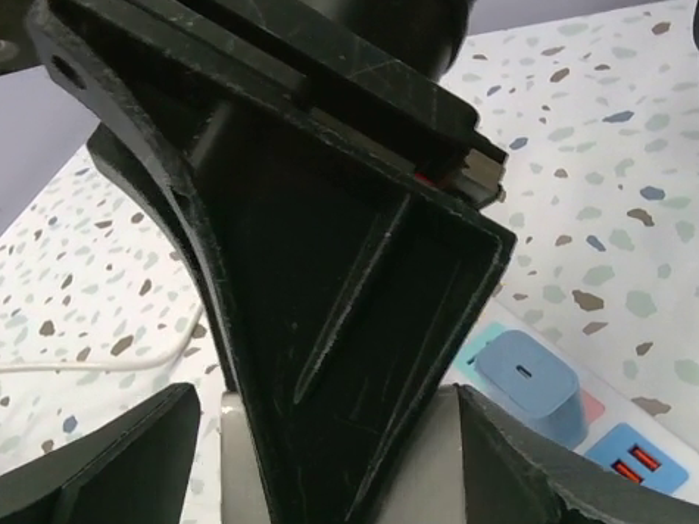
The depth of the surface at <308, 286> is twelve centimetres.
The scene depth at the surface at <116, 53> is eleven centimetres.
From the lens, the surface at <128, 271> is about fifty-two centimetres away.
The surface at <212, 28> has a depth from the camera of eleven centimetres.
The camera's distance to the surface at <333, 281> comes out to twelve centimetres.
Seen from the camera, the surface at <168, 512> lies at a depth of twelve centimetres.
In this image, the depth of the surface at <324, 511> is roughly twelve centimetres.
